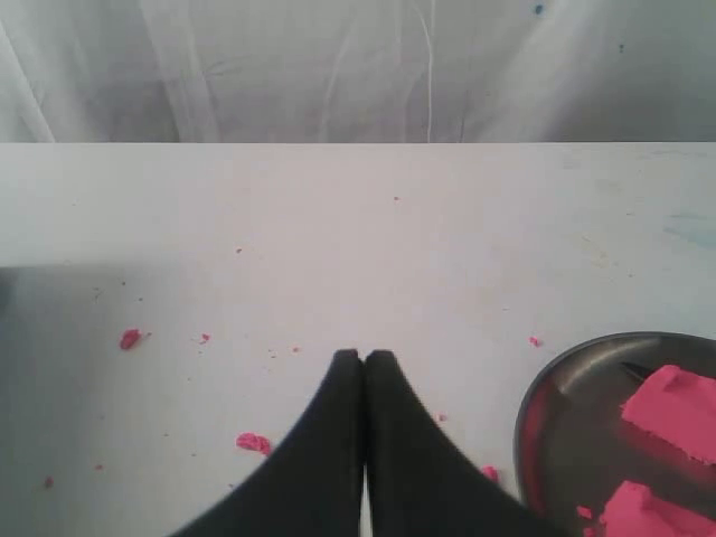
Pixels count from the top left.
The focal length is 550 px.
[request] Where along the depth axis is the surface at x=28, y=488, counting from the camera? I need it in inches.
[reply] Maybe 14.3 inches.
[request] Hey, which is nearer the camera, the surface at x=332, y=203 or the surface at x=340, y=369?
[reply] The surface at x=340, y=369 is nearer the lens.
[request] distance from camera to the surface at x=436, y=223? I need it in inches.
[reply] Depth: 23.2 inches.
[request] If you measured straight from the surface at x=436, y=223 to the surface at x=486, y=363 with a ruler, what would you get? I need it in inches.
[reply] Around 7.5 inches, point to point.
